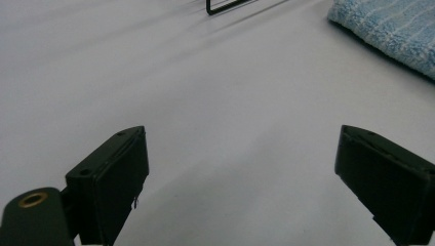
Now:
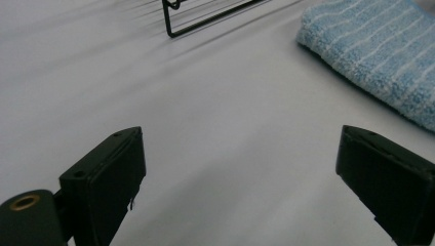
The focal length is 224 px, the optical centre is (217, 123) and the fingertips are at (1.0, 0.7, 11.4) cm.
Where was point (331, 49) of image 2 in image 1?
[366, 22]
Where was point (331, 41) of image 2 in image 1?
[366, 14]
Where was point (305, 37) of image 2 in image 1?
[338, 13]
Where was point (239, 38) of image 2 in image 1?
[274, 15]
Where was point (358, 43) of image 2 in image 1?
[392, 16]
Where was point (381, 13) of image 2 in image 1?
out of view
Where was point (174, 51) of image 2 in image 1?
[212, 27]
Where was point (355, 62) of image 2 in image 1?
[390, 32]
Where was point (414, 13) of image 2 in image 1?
out of view
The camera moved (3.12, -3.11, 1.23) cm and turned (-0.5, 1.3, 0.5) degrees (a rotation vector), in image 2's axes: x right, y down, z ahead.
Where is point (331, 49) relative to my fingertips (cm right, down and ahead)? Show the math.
In image 1: (366, 22)
Lens distortion: small
Corrected for the turn = (366, 22) rotated by (0.5, -1.3, -0.5) degrees = (358, 20)
Disparity in y = 20 − 49 = -29 px
Pixels from centre = 20 − 123 = -103 px
Depth = (focal length × move down − pixels from centre × move ahead) / disparity = (224 × (-3.11) − (-103) × 1.23) / (-29) = (-696.64 − (-126.69)) / (-29) = -569.95 / (-29) = 19.7 cm
Right of the camera = (x − centre x) × depth / focal length = (331 − 217) × 19.7 / 224 = 10.0 cm
Down from the camera = (y − centre y) × depth / focal length = (49 − 123) × 19.7 / 224 = -6.5 cm
From the fingertips = (right, down, depth) − fingertips = (10.0, -6.5, 19.7) − (1.0, 0.7, 11.4) = (9.0, -7.2, 8.3) cm
Between the fingers? no
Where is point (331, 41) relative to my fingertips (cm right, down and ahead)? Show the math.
In image 1: (366, 14)
Lens distortion: small
Corrected for the turn = (366, 14) rotated by (0.5, -1.3, -0.5) degrees = (358, 12)
Disparity in y = 12 − 41 = -29 px
Pixels from centre = 12 − 123 = -111 px
Depth = (focal length × move down − pixels from centre × move ahead) / disparity = (224 × (-3.11) − (-111) × 1.23) / (-29) = (-696.64 − (-136.53)) / (-29) = -560.11 / (-29) = 19.3 cm
Right of the camera = (x − centre x) × depth / focal length = (331 − 217) × 19.3 / 224 = 9.8 cm
Down from the camera = (y − centre y) × depth / focal length = (41 − 123) × 19.3 / 224 = -7.1 cm
From the fingertips = (right, down, depth) − fingertips = (9.8, -7.1, 19.3) − (1.0, 0.7, 11.4) = (8.8, -7.8, 7.9) cm
Between the fingers? no
